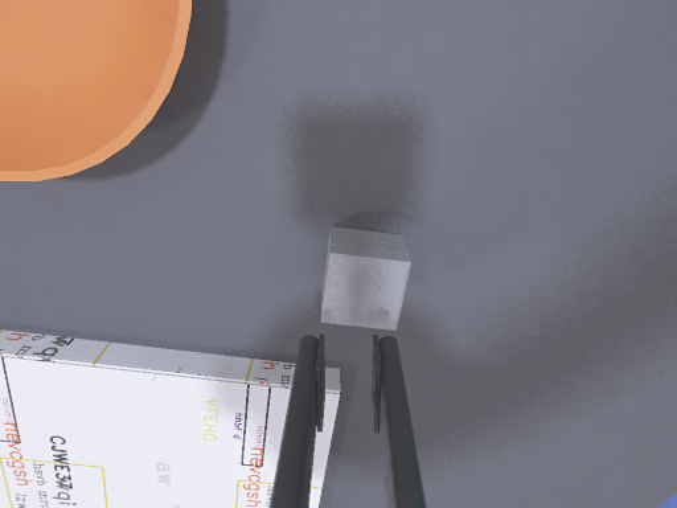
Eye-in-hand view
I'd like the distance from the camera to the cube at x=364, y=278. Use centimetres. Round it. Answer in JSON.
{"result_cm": 15}

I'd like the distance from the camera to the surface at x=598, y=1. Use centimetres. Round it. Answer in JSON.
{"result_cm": 14}

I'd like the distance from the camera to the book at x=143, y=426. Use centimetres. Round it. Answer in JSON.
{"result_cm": 19}

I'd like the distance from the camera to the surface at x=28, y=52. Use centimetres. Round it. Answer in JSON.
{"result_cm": 14}

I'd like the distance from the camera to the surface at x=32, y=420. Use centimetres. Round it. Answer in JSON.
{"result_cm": 19}

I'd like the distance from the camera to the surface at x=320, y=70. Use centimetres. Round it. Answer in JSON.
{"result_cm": 15}

